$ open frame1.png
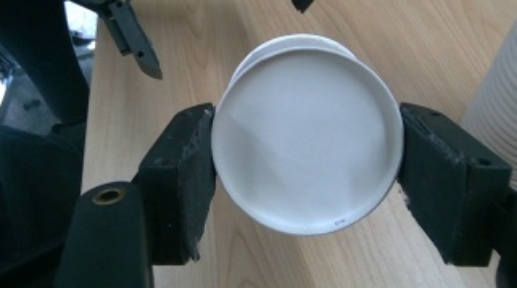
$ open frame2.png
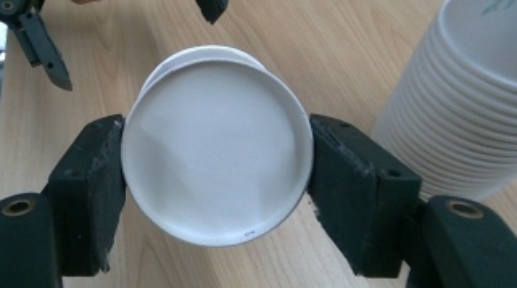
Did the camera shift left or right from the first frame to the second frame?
Right
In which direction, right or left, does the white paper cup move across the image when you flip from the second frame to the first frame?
Right
